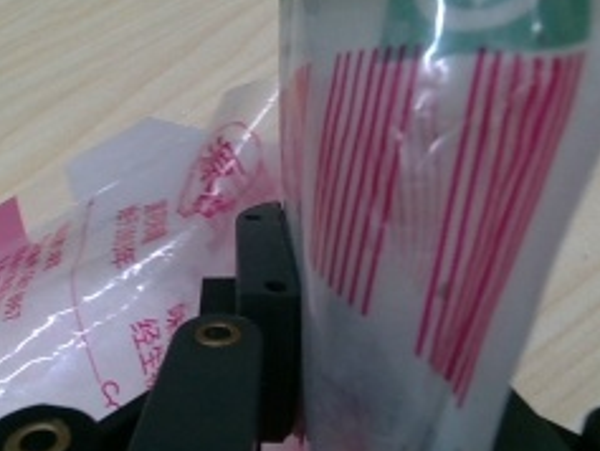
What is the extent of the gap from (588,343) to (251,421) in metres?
0.10

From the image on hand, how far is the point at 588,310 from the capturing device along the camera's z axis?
13.0 cm

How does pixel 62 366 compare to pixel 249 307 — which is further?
pixel 62 366

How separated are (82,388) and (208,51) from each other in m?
0.12

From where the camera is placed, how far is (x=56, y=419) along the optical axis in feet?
0.19

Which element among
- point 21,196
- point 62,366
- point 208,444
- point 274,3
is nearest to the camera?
point 208,444

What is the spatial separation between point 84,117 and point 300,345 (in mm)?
135

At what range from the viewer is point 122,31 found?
0.669 ft

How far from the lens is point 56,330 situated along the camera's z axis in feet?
0.38

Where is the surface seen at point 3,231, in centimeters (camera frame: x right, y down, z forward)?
(-8.9, 0.2, 15.7)

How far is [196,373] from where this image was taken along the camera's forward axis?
0.07 metres

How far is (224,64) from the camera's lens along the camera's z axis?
0.19 metres

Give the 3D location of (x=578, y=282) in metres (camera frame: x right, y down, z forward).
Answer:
(0.065, 0.014, 0.134)

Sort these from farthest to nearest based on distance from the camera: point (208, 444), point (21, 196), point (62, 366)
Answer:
point (21, 196), point (62, 366), point (208, 444)

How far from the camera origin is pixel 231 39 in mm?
195

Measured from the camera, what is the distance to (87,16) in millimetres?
212

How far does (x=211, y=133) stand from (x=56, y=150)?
5.2 cm

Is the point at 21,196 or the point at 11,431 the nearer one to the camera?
the point at 11,431

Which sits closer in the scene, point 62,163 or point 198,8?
point 62,163

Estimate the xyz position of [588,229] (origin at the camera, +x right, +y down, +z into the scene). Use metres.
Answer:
(0.070, 0.001, 0.141)

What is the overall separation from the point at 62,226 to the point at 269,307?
99 mm

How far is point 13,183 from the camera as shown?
167 mm
